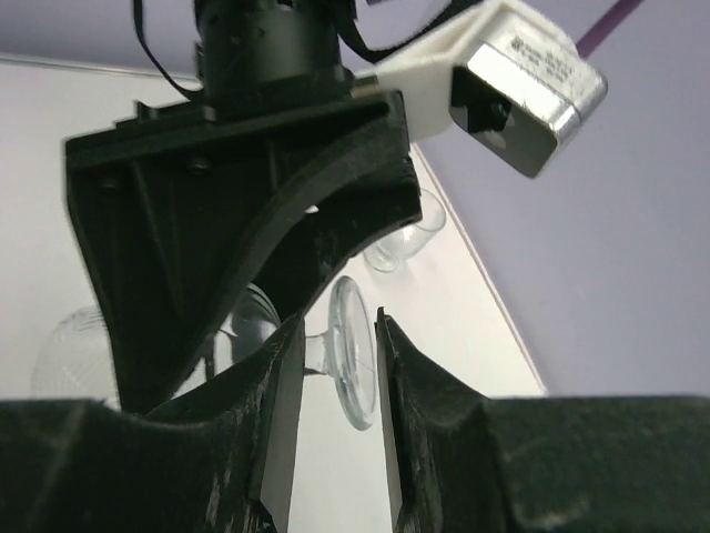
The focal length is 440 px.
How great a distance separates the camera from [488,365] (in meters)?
0.60

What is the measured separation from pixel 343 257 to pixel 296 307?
0.03 meters

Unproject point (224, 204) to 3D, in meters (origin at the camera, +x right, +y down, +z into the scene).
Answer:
(-0.039, -0.019, 0.128)

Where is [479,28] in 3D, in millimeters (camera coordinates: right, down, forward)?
(38, -74, 134)

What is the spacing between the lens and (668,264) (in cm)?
48.1

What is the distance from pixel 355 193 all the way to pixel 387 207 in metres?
0.02

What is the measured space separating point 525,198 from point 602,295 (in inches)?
6.74

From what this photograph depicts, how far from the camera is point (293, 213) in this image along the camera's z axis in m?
0.13

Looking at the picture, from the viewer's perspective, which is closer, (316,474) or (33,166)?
(316,474)

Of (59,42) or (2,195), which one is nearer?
(2,195)

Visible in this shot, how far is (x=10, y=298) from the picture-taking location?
0.39m

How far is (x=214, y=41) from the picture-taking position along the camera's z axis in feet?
0.52

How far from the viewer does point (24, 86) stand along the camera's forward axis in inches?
19.94

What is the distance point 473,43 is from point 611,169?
18.63 inches

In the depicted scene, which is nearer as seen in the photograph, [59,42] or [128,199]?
[128,199]

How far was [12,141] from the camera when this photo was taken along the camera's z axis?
1.532ft

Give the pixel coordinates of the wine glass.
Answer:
[353,350]

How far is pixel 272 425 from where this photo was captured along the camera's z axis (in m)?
0.09
